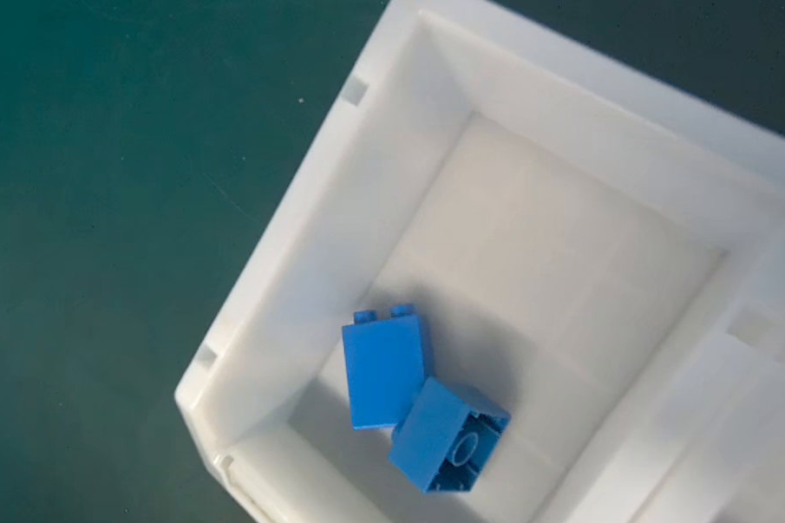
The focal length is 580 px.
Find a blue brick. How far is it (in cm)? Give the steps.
Pixel: (450, 431)
Edges: (408, 414), (485, 462)
Apparent size = √((485 - 408)² + (462 - 414)²) = 91 px
True size ≈ 3.3 cm
Distance = focal length × true size / apparent size = 580 × 3.3 / 91 = 21.0 cm
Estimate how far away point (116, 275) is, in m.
0.31
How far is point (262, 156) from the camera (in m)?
0.27
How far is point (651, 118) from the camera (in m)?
0.14
